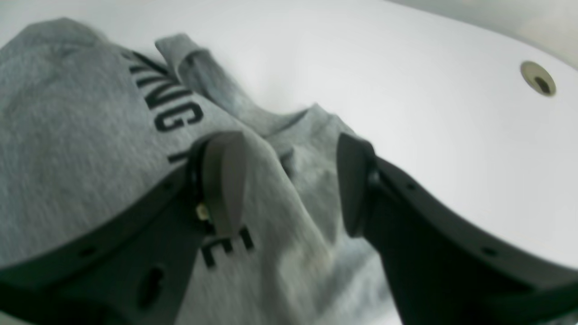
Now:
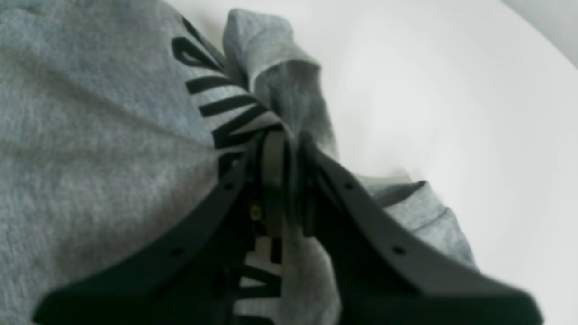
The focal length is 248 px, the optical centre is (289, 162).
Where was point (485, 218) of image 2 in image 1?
[375, 124]
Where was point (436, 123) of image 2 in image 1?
[328, 76]
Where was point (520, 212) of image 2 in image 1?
[397, 115]
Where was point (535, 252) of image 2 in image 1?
[414, 136]
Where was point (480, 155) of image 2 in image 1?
[362, 88]
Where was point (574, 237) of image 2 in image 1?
[438, 122]
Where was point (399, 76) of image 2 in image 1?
[295, 54]
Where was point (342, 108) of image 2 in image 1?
[262, 82]
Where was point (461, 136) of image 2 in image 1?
[347, 80]
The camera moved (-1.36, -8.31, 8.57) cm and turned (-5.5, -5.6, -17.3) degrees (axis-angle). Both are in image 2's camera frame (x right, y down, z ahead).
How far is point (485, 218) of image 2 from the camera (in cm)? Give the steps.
In image 1: (375, 124)
Lens distortion: small
Without the rotation = (375, 124) rotated by (5.5, 5.6, 17.3) degrees = (416, 130)
Disparity in y = 130 - 218 = -88 px
Pixels from centre = 130 - 162 = -32 px
Depth = (focal length * move down - pixels from centre * move ahead) / disparity = (248 * (-8.31) - (-32) * 8.57) / (-88) = (-2060.88 - (-274.24)) / (-88) = -1786.64 / (-88) = 20.3 cm
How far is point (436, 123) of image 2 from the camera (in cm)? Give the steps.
In image 1: (328, 76)
Lens distortion: small
Without the rotation = (328, 76) rotated by (5.5, 5.6, 17.3) degrees = (384, 67)
Disparity in y = 67 - 123 = -56 px
Pixels from centre = 67 - 162 = -95 px
Depth = (focal length * move down - pixels from centre * move ahead) / disparity = (248 * (-8.31) - (-95) * 8.57) / (-56) = (-2060.88 - (-814.15)) / (-56) = -1246.73 / (-56) = 22.3 cm
